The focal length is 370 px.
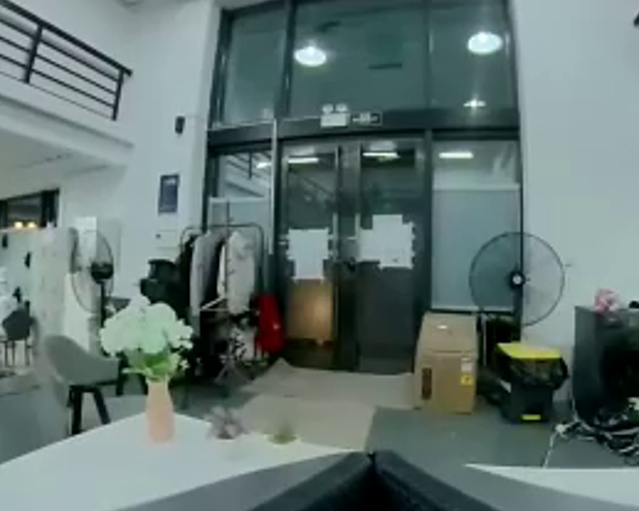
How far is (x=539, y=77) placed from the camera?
3.343 meters

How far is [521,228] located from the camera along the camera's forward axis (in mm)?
3574

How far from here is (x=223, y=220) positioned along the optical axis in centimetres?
486.4

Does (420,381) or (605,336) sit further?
(420,381)

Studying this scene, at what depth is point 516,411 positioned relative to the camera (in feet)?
8.476

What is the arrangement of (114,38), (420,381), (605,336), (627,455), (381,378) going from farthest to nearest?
1. (114,38)
2. (381,378)
3. (420,381)
4. (605,336)
5. (627,455)

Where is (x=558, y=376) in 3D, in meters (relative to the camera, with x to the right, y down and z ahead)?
(1.806, 0.926, 2.422)

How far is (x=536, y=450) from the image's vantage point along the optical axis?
6.966 feet

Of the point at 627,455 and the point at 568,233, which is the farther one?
the point at 568,233

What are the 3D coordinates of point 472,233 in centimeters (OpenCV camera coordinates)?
(164.4, -25.0, 382.7)

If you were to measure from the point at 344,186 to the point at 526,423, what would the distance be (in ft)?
10.160

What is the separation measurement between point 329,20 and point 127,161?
3339 mm

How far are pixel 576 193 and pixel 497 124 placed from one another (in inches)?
45.20

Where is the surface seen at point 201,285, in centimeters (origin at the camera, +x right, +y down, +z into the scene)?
(-129.5, 31.7, 405.2)

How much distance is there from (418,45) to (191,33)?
3.110 m

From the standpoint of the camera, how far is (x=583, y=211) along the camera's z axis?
3168 millimetres

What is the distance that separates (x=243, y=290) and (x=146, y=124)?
2.840 metres

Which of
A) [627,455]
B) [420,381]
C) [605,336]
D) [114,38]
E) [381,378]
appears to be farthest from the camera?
[114,38]

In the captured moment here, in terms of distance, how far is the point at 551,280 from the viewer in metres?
3.249

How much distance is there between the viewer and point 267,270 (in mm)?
4461

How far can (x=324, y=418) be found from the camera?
2.911 m

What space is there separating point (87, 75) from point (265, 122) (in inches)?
103.29
